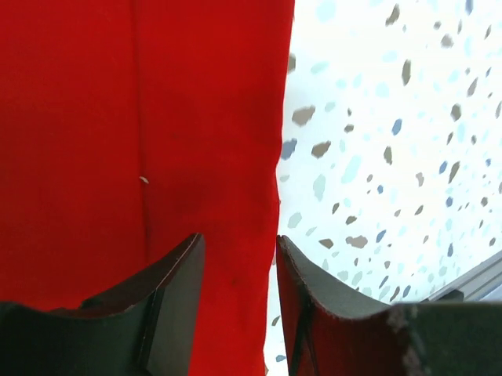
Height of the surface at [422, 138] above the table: 0 mm
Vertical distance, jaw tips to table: 50 mm
